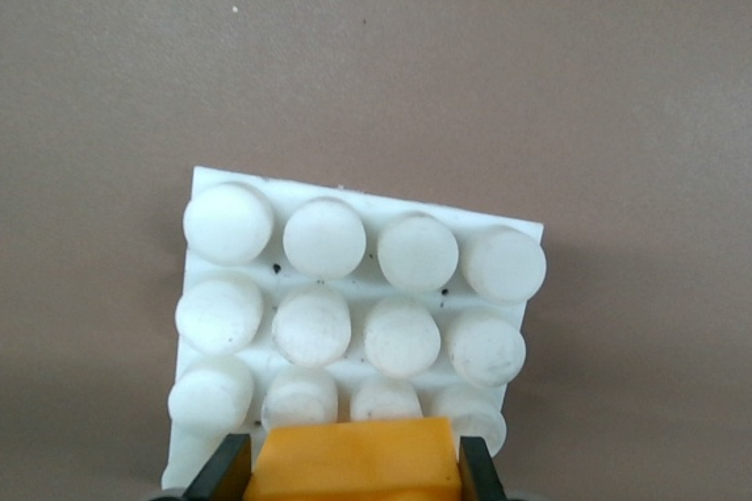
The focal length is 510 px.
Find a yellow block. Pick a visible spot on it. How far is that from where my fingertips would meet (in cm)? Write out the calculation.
Where the fingertips would meet: at (354, 458), depth ≈ 16.4 cm
Yellow block: at (349, 497), depth ≈ 13.6 cm
Ahead = object depth - fingertip depth = 13.6 - 16.4 = -2.8 cm
Right of the fingertips ≈ 0.0 cm
Down from the fingertips ≈ 0.0 cm
Total distance = sqrt(ahead^2 + right^2 + down^2) = sqrt((-2.8)^2 + 0.0^2 + 0.0^2) = 2.8 cm
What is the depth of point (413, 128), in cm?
18.4
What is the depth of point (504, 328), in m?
0.18
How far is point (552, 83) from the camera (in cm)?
18.4
